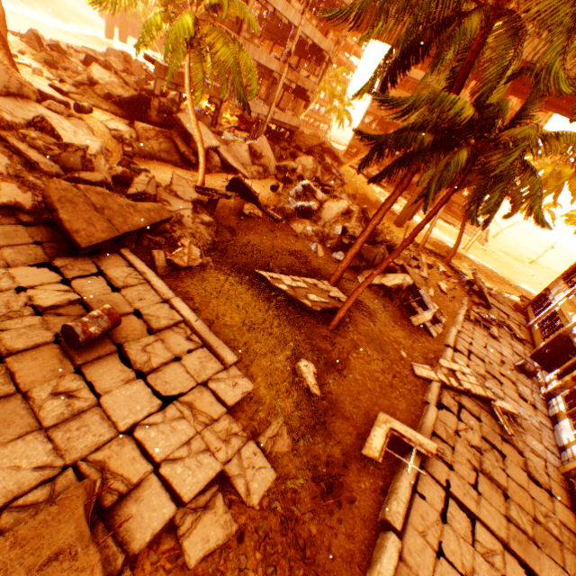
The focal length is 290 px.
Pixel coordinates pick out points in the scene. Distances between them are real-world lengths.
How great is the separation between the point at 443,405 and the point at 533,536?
3847mm

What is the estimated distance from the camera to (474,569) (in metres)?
6.57

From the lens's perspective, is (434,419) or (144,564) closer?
(144,564)

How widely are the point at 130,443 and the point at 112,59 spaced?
32.6m

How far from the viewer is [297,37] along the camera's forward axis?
829 inches

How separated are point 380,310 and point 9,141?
48.9ft

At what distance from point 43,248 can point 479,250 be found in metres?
47.8

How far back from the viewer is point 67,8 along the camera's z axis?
196ft

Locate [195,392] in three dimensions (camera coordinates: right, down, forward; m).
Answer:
(-1.99, 2.26, 6.21)

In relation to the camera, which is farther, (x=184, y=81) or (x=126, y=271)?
(x=184, y=81)

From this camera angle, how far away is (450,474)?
8.37 meters

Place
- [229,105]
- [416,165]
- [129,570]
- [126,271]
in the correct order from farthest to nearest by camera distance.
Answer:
[229,105] > [416,165] > [126,271] > [129,570]

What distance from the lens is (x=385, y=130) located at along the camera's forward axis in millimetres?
51719

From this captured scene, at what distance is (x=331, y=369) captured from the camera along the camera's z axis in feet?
32.2

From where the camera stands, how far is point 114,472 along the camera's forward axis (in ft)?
15.1

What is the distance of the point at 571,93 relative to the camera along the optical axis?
5281 mm

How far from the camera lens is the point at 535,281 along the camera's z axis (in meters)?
41.4

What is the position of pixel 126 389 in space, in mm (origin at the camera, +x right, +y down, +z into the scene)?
(-3171, 1987, 5652)

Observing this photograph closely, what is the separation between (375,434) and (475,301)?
17.7 meters

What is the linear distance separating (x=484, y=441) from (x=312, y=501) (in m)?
7.46

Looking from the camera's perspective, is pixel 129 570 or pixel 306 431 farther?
pixel 306 431

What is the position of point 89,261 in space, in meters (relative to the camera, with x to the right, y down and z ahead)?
(-5.39, -0.72, 7.82)

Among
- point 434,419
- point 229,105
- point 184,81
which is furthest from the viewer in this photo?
point 229,105
